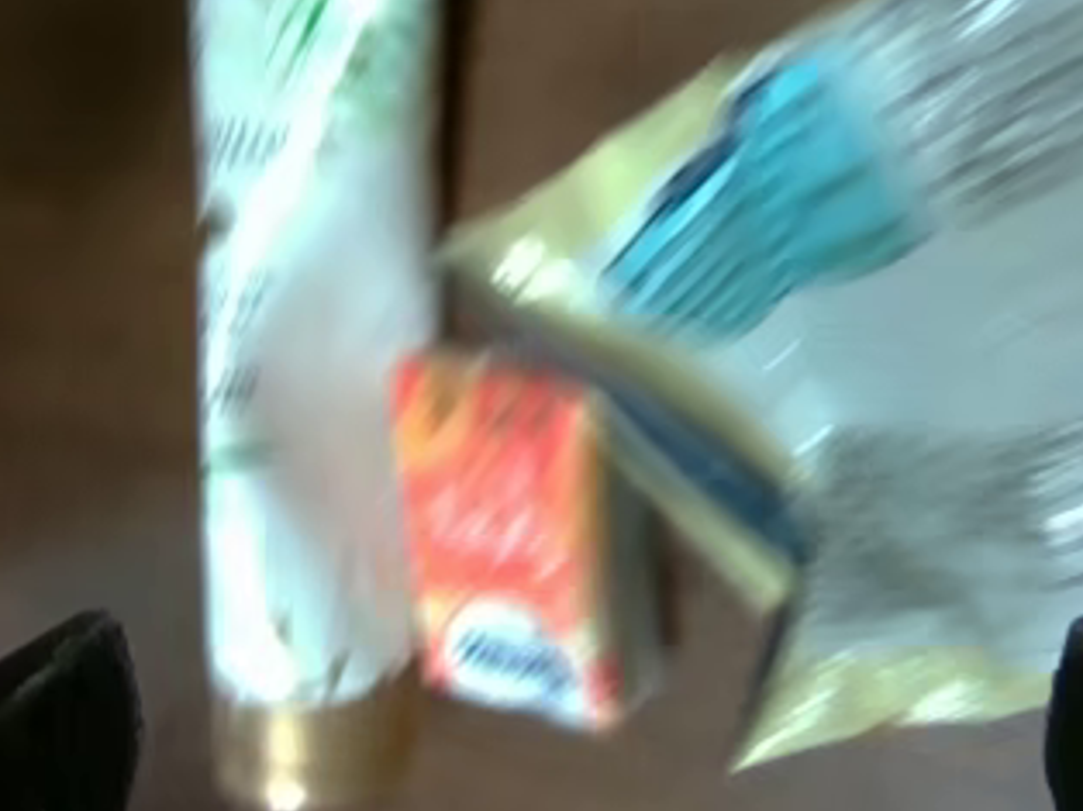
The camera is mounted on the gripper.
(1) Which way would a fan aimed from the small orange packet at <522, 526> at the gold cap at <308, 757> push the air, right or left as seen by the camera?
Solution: left
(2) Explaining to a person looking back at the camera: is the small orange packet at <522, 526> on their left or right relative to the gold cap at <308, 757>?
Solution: left
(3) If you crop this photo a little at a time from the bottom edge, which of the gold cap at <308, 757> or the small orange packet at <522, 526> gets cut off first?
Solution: the gold cap
